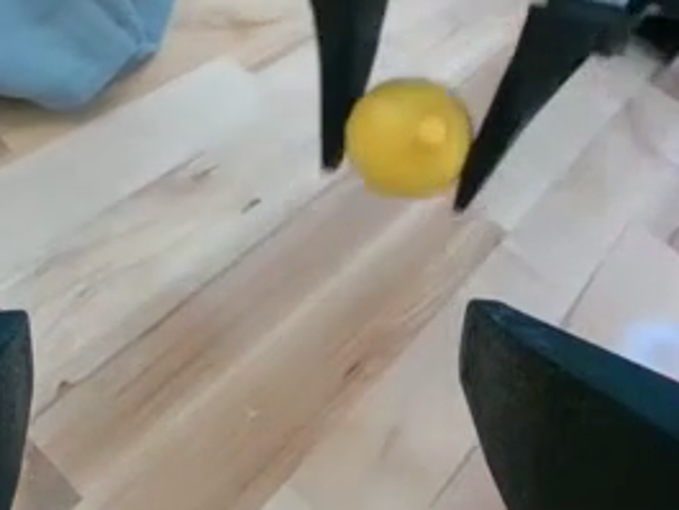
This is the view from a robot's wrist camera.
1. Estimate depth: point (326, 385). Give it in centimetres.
The depth is 34.5 cm.
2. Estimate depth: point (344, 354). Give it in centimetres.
The depth is 35.9 cm.
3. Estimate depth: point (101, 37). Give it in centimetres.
The depth is 37.4 cm.
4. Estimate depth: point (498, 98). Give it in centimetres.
The depth is 28.6 cm.
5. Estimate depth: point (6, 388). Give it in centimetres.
The depth is 8.8 cm.
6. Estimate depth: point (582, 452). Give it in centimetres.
The depth is 8.6 cm.
